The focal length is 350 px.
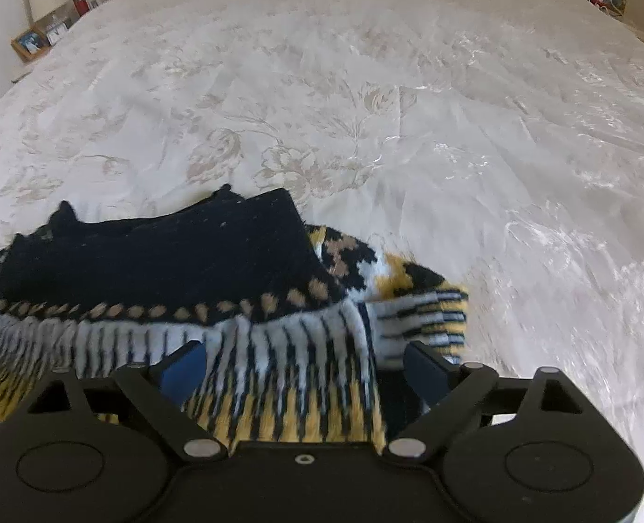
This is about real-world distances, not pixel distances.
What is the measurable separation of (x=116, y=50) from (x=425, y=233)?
678 millimetres

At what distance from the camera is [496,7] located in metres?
0.430

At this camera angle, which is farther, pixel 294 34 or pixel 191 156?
pixel 294 34

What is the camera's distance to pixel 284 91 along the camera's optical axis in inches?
12.63

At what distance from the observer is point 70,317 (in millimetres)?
192

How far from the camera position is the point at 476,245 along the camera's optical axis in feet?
0.659

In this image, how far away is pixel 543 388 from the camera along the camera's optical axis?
0.236 ft

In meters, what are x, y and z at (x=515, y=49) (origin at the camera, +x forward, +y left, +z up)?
(0.344, -0.259, 0.284)

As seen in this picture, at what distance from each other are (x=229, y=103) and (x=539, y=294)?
323 millimetres

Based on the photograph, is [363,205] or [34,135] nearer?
[363,205]

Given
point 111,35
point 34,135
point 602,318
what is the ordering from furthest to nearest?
point 111,35
point 34,135
point 602,318

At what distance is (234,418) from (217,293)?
75 mm

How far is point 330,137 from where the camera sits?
0.886 feet

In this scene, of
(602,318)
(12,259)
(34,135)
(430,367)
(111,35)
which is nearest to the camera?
(430,367)

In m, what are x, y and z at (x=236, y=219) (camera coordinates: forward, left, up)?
(0.221, 0.055, 0.028)

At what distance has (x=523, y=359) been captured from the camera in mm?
162

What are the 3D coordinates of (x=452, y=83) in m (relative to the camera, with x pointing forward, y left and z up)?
(0.302, -0.133, 0.181)

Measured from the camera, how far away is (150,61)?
430 mm

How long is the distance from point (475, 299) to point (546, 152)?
0.159 metres

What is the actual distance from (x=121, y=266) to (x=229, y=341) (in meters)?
0.103

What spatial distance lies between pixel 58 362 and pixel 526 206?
343mm

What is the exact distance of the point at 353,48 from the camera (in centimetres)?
36.5

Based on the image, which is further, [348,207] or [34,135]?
[34,135]
